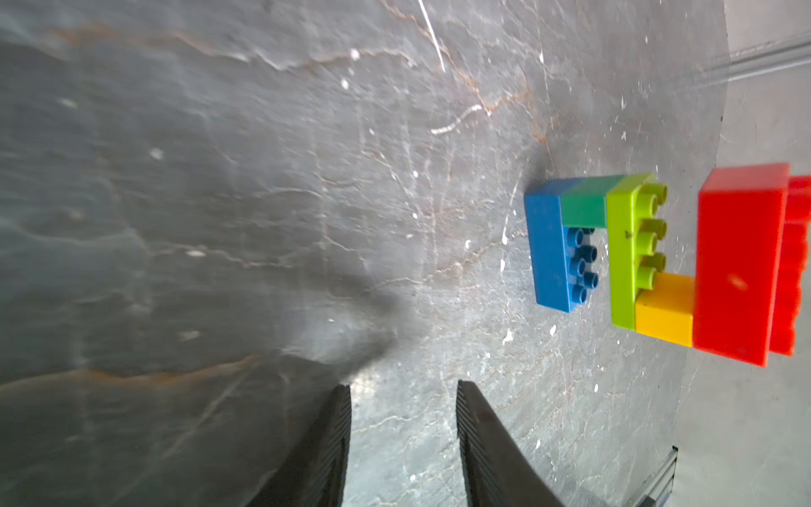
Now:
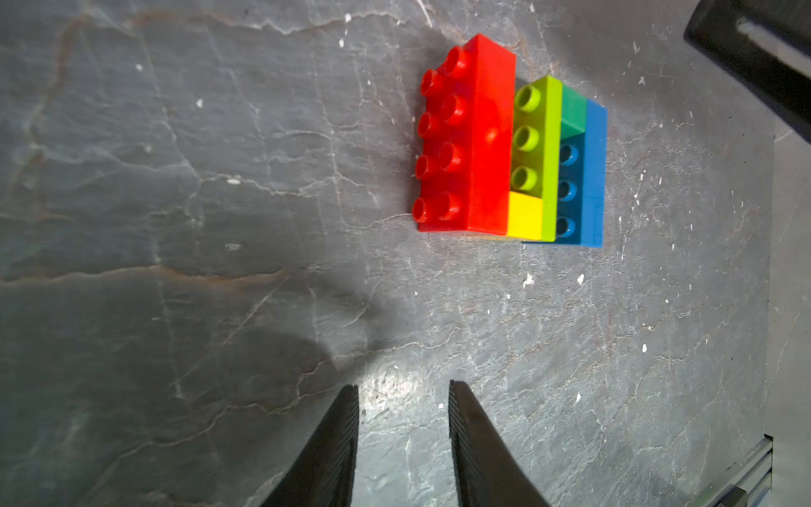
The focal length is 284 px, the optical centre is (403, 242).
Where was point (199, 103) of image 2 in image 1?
[155, 153]
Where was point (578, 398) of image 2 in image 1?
[538, 444]
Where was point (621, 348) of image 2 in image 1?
[578, 391]
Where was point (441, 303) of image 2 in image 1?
[424, 371]
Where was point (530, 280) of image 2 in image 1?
[509, 337]
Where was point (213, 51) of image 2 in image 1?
[180, 86]
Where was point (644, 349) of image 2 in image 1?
[596, 388]
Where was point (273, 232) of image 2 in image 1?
[243, 312]
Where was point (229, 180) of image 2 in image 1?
[191, 252]
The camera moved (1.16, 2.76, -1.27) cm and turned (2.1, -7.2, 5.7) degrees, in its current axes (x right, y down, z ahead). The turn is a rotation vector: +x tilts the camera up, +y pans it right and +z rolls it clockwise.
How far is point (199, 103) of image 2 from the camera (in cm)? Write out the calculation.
Same point in image 1: (155, 153)
Lens distortion: small, but non-square pixels can throw off triangulation
Depth ≈ 8.3 cm
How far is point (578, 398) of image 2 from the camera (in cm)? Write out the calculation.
Same point in image 1: (538, 444)
Lens distortion: small, but non-square pixels can throw off triangulation
Depth ≈ 18.3 cm
